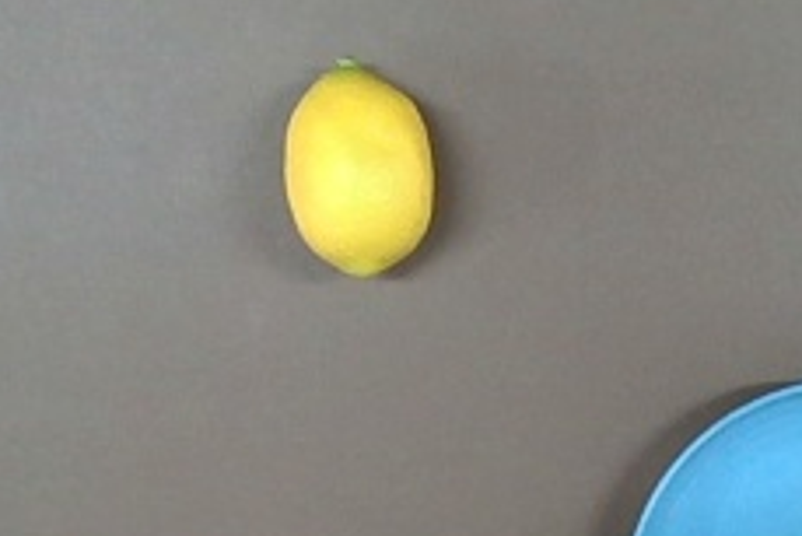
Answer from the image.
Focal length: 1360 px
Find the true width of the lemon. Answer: about 6.1 cm
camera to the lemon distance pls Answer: about 55.8 cm
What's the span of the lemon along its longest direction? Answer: about 8.9 cm
